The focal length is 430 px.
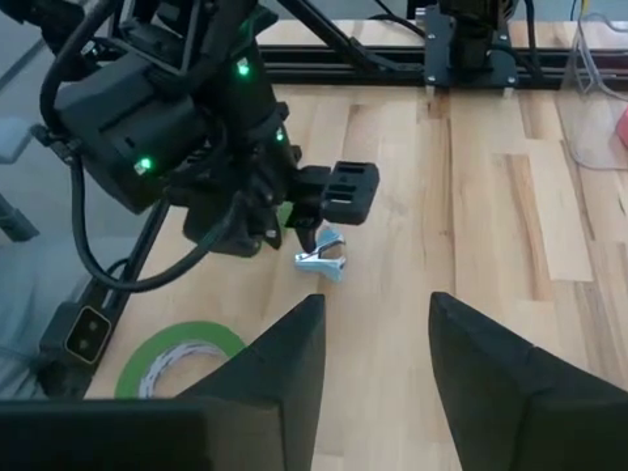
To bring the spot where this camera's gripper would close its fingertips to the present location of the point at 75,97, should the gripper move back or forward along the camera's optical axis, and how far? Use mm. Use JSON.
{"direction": "forward", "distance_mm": 116}

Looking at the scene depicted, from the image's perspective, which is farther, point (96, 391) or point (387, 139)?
point (387, 139)

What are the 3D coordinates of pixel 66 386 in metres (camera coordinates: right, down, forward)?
(-0.235, 0.144, 0.416)

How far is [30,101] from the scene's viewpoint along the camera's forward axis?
7.556 feet

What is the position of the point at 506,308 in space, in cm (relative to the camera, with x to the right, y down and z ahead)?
(18.6, 7.0, 39.5)

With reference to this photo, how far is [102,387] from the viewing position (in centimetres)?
40.1

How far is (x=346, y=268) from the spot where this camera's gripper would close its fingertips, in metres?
0.335

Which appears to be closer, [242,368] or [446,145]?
[242,368]

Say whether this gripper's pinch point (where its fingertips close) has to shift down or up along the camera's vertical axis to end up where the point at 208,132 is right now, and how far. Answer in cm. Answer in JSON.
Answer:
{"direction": "up", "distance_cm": 8.4}

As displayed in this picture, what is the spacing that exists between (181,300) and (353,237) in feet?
0.630

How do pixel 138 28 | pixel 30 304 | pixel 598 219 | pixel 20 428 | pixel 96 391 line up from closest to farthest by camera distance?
pixel 20 428
pixel 138 28
pixel 96 391
pixel 598 219
pixel 30 304

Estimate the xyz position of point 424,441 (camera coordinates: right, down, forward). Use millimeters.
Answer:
(90, 167, 337)

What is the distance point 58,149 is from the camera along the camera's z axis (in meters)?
0.237

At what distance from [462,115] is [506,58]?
0.380 feet

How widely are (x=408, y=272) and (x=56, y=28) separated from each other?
0.615 metres

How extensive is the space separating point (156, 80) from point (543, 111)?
20.02 inches

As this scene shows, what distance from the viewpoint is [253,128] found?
29.3 cm

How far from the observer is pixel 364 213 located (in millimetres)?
313

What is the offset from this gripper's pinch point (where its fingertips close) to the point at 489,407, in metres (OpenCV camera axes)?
(0.012, 0.010, -0.038)

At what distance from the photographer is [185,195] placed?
300 mm

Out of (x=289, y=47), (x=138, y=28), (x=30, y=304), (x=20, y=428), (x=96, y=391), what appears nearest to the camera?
(x=20, y=428)

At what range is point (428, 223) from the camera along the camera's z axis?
464mm

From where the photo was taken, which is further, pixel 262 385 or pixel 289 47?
pixel 289 47

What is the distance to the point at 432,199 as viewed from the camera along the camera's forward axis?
483mm

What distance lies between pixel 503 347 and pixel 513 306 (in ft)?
1.191

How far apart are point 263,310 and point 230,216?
0.165 m

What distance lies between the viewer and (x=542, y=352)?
7.0 centimetres
